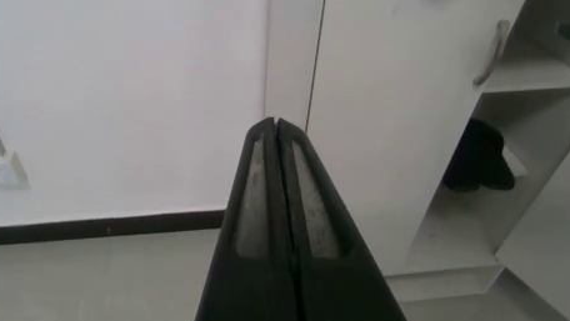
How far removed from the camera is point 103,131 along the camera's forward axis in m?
0.80

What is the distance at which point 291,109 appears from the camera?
597 mm

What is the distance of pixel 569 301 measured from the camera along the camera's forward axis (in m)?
0.82

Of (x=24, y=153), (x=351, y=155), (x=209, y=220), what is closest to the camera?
(x=351, y=155)

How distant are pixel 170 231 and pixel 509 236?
75.2 centimetres

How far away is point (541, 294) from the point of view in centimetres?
85.8

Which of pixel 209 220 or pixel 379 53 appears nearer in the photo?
pixel 379 53

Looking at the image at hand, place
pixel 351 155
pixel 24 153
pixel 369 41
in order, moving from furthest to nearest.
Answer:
pixel 24 153
pixel 351 155
pixel 369 41

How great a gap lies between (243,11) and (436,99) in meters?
0.36

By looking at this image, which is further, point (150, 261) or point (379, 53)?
point (150, 261)

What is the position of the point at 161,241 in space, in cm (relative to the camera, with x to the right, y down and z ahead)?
(-30.8, 20.1, 99.0)

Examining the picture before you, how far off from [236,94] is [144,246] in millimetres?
458

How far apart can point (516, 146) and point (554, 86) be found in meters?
0.17

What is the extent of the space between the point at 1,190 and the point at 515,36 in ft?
3.58

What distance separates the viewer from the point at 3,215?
2.869 ft

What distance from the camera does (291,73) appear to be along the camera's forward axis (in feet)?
1.91

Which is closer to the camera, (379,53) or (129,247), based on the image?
(379,53)

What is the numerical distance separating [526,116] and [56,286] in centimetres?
105.1

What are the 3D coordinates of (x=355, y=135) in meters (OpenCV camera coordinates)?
(0.096, -0.035, 0.584)

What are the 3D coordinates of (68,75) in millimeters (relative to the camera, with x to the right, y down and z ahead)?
(-399, -156, 706)

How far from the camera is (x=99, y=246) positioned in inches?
37.78

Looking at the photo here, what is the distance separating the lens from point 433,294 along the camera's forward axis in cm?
103.6

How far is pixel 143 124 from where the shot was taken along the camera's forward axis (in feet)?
2.64
